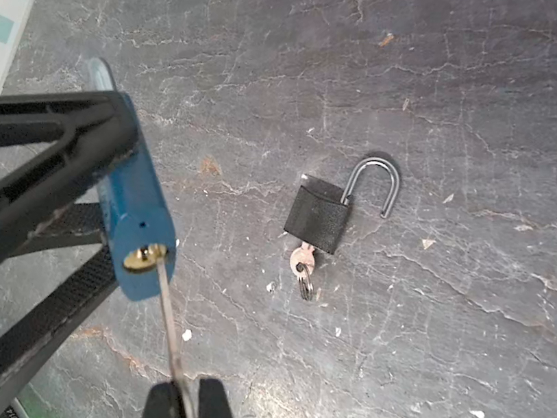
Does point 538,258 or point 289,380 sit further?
point 289,380

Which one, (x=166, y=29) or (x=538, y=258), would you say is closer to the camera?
(x=538, y=258)

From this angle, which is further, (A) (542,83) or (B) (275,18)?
(B) (275,18)

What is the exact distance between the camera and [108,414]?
35.2cm

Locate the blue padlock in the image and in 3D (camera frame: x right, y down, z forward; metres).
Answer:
[139, 216], at (-0.031, 0.001, 0.098)

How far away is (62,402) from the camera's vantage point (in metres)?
0.374

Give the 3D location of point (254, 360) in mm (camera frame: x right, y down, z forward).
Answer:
(-18, 88, 304)

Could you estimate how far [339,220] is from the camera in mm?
277

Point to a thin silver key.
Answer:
(168,322)

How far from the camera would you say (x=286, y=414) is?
293 mm

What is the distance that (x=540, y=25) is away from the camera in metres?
0.251

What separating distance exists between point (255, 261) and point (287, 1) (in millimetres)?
167

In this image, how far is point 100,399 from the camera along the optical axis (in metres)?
0.357

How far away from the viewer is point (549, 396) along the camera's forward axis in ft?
0.795

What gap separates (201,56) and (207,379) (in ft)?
0.947

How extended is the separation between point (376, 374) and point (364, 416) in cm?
2.2

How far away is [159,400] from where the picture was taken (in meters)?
0.087

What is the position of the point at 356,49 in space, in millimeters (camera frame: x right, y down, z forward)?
(46, -93, 290)

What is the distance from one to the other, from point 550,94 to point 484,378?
0.131 meters
